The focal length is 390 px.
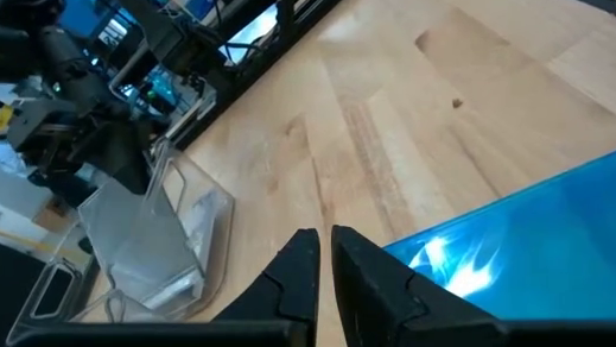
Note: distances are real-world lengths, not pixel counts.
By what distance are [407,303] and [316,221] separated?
0.845 ft

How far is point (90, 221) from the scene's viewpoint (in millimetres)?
388

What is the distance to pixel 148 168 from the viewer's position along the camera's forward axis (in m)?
0.38

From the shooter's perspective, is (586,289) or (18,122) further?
(18,122)

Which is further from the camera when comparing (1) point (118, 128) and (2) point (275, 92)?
(2) point (275, 92)

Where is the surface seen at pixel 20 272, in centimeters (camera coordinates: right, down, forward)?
(-150.6, 52.0, 191.4)

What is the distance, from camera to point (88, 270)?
640 mm

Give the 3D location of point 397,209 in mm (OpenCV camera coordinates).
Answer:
(61, 25, 269)

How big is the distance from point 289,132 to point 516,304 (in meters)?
0.32

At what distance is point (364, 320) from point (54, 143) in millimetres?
350

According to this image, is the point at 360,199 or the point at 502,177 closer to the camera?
the point at 502,177

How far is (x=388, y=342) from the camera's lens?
6.6 centimetres

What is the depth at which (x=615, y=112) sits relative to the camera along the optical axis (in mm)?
205

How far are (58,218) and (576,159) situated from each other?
5095 mm

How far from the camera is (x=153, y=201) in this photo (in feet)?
1.17

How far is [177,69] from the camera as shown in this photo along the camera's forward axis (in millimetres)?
621

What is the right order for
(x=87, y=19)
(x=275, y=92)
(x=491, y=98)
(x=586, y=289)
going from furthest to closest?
(x=87, y=19)
(x=275, y=92)
(x=491, y=98)
(x=586, y=289)

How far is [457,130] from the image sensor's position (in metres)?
0.27

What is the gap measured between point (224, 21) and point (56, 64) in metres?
0.64

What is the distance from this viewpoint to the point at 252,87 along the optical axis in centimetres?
65.2

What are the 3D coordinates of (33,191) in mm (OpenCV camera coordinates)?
(-3071, 207, 4095)

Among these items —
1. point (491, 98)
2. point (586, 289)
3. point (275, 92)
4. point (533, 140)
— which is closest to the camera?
point (586, 289)

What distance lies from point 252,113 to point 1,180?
467.8cm
